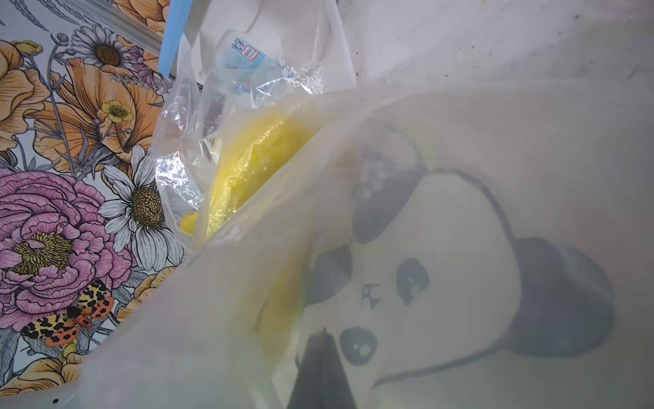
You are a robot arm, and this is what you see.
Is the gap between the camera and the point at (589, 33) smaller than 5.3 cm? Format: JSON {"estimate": false}
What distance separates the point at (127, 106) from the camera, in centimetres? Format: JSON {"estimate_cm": 63.2}
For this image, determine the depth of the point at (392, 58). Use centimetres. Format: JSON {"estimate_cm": 22.1}
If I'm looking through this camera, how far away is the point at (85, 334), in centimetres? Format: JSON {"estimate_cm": 56.1}
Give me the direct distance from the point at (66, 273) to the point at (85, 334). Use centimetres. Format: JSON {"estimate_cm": 14.7}
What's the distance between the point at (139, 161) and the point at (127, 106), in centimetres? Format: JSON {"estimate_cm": 14.2}
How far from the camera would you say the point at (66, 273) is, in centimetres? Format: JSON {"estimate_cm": 54.5}
